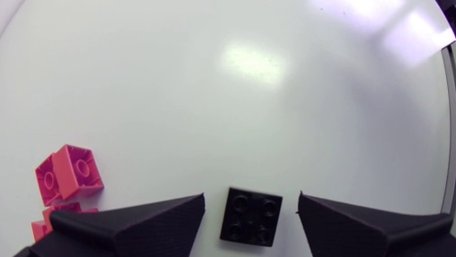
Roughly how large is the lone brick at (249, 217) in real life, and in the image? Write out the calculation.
True span ≈ 3.0 cm
Edge pixels: (225, 213), (277, 223)
Span in the image = √((277 - 225)² + (223 - 213)²) = 53 px
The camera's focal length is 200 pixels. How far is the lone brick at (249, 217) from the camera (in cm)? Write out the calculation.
Distance from the camera = focal length · true span / span in the image = 200 · 3.0 / 53 = 11.3 cm
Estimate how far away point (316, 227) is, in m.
0.095
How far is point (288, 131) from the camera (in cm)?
13.8
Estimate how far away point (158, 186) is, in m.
0.124
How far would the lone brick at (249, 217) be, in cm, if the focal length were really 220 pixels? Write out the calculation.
Distance from the camera = focal length · true span / span in the image = 220 · 3.0 / 53 = 12.5 cm
